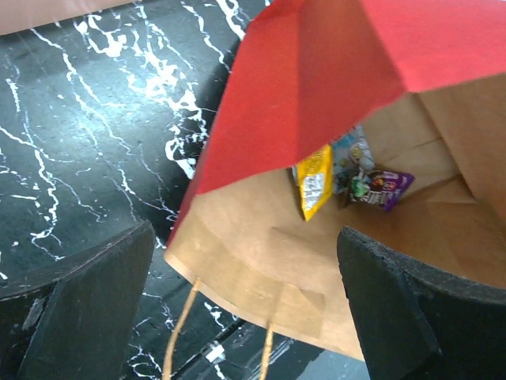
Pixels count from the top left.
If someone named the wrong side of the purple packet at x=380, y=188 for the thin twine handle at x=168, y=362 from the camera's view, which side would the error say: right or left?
right
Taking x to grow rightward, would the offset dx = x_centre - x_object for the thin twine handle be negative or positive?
positive
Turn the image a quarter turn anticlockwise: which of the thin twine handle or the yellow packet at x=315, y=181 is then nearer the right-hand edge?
the thin twine handle
